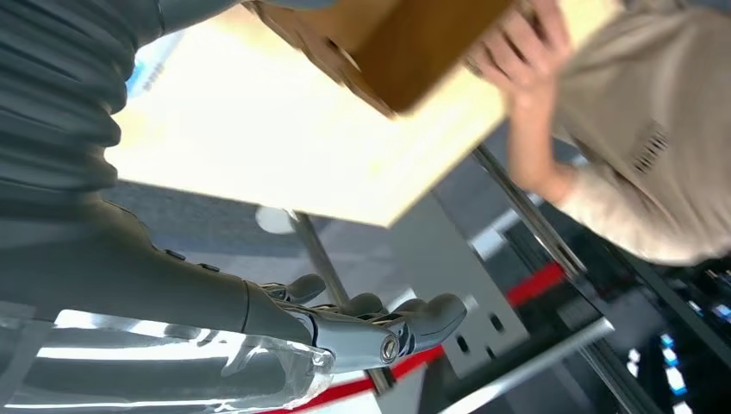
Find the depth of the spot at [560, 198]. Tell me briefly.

That's 641 millimetres.

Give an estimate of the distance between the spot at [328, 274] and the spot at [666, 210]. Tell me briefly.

~1271 millimetres

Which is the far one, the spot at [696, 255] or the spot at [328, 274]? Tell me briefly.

The spot at [328, 274] is the more distant one.

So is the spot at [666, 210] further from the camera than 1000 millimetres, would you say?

No.

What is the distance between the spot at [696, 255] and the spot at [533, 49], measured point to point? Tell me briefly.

Straight line: 531 millimetres.

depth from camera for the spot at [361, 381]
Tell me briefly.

Close to 1286 millimetres.

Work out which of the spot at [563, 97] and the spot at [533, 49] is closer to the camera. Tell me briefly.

The spot at [533, 49], it seems.

